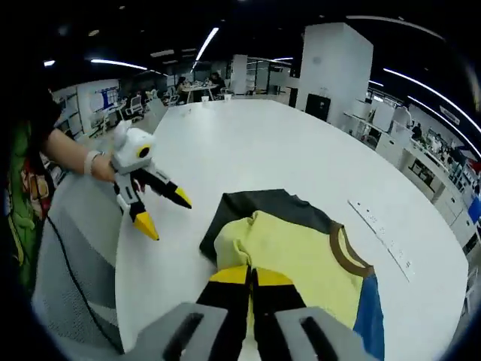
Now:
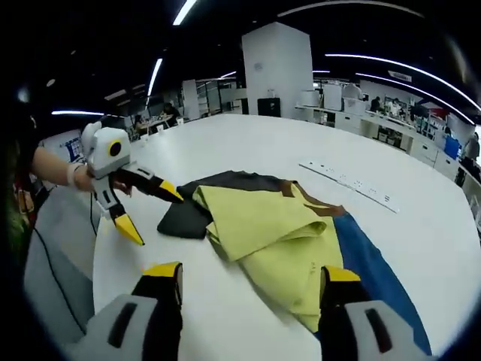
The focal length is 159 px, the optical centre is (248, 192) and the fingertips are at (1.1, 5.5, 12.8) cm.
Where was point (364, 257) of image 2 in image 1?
[370, 323]
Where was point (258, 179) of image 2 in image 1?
[311, 213]
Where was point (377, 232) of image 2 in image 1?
[388, 299]
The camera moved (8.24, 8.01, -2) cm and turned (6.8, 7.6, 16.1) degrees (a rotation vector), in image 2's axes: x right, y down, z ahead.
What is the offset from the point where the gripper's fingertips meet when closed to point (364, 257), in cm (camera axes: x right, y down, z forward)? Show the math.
In image 1: (370, 323)
Lens distortion: too large to triangulate
Estimated depth ≈ 16.8 cm
Right of the camera ≈ 16.4 cm
Down from the camera ≈ 9.2 cm
Offset = (right, down, depth) - fingertips = (16.4, 9.2, 16.8) - (1.1, 5.5, 12.8) = (15.3, 3.7, 4.0) cm
Between the fingers? no
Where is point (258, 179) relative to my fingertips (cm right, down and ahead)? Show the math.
In image 1: (311, 213)
Lens distortion: too large to triangulate
Estimated depth ≈ 36.6 cm
Right of the camera = (x - centre x) × depth / focal length = (258 - 248) × 36.6 / 159 = 2.3 cm
Down from the camera = (y - centre y) × depth / focal length = (179 - 192) × 36.6 / 159 = -3.0 cm
Offset = (right, down, depth) - fingertips = (2.3, -3.0, 36.6) - (1.1, 5.5, 12.8) = (1.2, -8.5, 23.8) cm
Between the fingers? no
